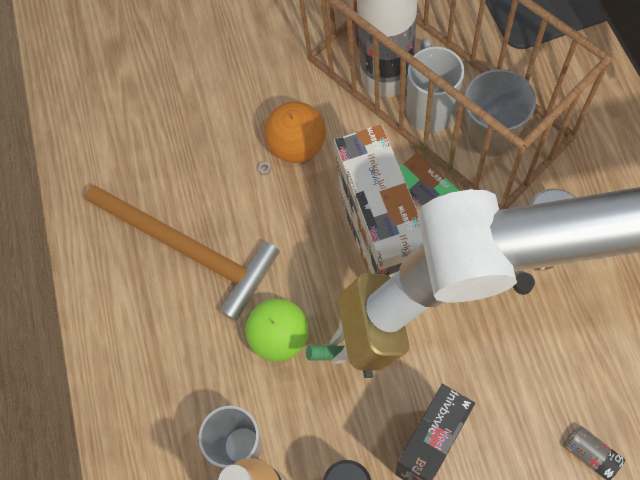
The camera sees the cup @ (502, 104) at a depth of 110.3cm.
From the look of it, the box @ (376, 200) is 89.7cm from the camera.
In camera coordinates, the mug @ (441, 101) has a depth of 105.7cm.
From the lens, the card @ (424, 180) is about 111.0cm away.
The estimated depth of point (553, 34) from the camera is 116.5cm.
From the look of it, point (481, 217) is 69.3cm from the camera.
The straight-line distance between the cup @ (502, 104) and the card @ (424, 180) is 14.9cm.
